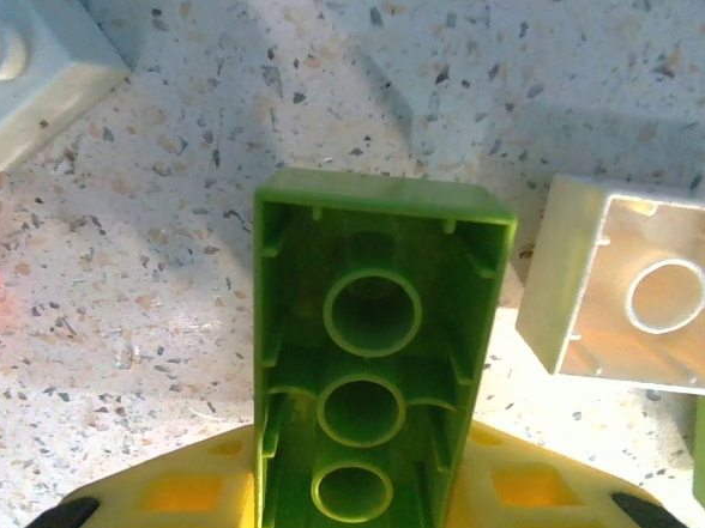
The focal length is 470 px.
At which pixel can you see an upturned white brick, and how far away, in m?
(636, 298), 0.077 m

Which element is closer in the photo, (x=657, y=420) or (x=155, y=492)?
(x=155, y=492)

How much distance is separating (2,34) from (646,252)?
10.0cm

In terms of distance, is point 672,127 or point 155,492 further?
point 672,127

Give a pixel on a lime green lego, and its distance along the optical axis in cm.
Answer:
(372, 364), 7.4 cm

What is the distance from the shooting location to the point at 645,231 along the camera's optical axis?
8.0 cm

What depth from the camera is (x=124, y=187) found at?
0.298 feet

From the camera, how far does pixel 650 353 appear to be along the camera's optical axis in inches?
3.20

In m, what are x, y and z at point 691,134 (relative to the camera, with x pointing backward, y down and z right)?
(-0.088, -0.024, 0.063)

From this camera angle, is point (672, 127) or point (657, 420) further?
point (657, 420)

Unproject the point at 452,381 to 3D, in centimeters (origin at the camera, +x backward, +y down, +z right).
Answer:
(-7.4, 1.9, 1.6)

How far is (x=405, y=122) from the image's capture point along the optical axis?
8.7 cm

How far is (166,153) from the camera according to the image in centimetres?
8.9

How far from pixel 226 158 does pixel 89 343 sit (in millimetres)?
52

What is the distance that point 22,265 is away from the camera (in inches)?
3.77

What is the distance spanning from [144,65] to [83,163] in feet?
0.074

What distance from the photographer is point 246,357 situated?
103 millimetres

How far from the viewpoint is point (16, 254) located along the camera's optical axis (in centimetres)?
9.5

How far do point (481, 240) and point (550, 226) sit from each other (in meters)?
0.029
